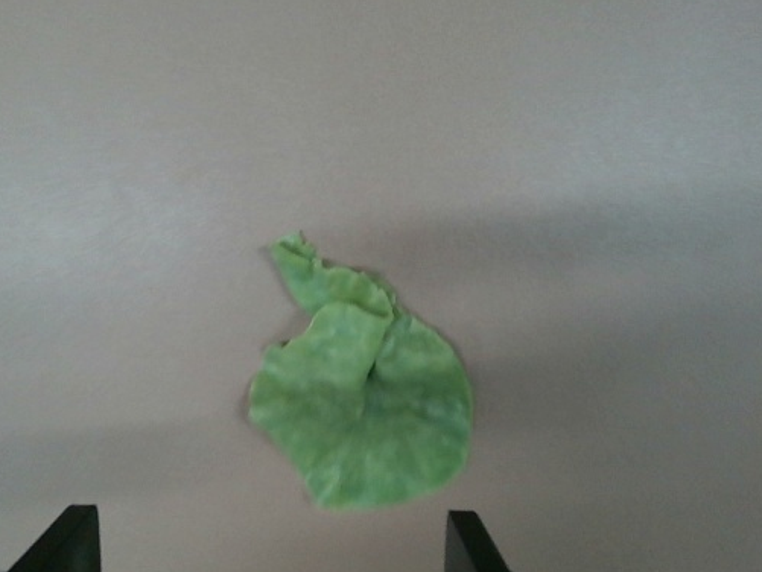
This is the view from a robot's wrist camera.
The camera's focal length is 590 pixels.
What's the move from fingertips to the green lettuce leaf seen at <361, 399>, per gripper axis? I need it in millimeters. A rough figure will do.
right: 36 millimeters, then up: 8 millimeters, then forward: 133 millimeters
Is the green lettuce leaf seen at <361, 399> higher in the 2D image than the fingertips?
yes
